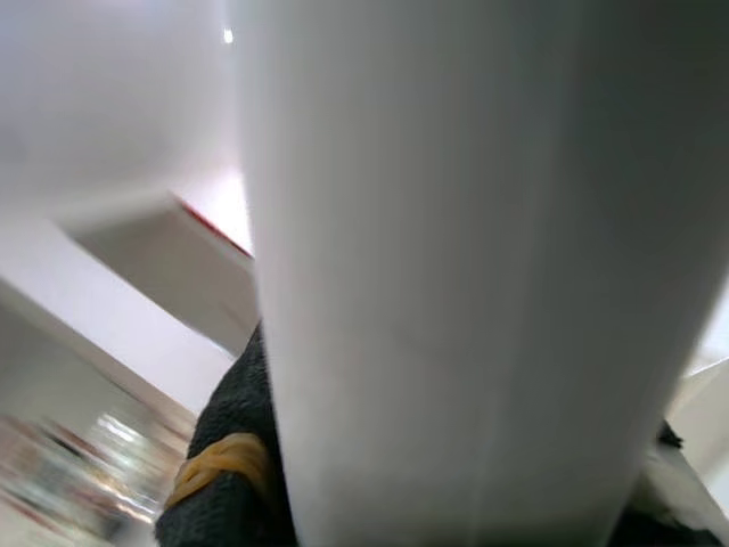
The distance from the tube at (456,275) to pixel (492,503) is 33 mm.
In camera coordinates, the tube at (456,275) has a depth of 50 mm.
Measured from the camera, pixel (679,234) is 48 mm away.
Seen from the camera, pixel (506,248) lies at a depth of 48 mm.
